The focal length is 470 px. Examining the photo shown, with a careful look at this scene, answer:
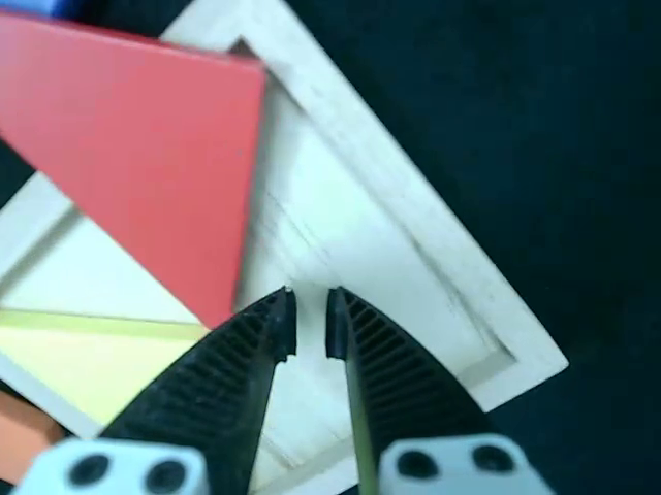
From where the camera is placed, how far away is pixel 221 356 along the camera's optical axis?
3.96 inches

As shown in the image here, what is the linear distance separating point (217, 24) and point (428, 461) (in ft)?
0.296

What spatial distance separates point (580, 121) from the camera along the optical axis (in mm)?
106

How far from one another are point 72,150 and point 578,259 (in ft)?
0.401

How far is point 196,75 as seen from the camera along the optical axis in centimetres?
9.4

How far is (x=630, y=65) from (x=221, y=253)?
3.93 inches

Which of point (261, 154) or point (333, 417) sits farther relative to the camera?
point (333, 417)

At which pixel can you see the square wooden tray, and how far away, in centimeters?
(413, 211), 11.0 centimeters

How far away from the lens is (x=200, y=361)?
0.099 meters

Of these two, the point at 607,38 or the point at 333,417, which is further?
the point at 333,417

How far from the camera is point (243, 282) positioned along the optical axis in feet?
0.407

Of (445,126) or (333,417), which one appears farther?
(333,417)

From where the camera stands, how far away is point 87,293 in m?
0.126

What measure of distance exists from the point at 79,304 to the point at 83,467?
0.064 m

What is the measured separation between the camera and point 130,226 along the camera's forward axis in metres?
0.109

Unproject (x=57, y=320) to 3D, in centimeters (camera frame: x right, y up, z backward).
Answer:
(-7.3, -2.2, -12.8)

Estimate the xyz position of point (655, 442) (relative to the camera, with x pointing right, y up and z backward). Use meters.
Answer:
(0.103, -0.063, -0.145)

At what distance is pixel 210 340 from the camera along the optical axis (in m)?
0.104
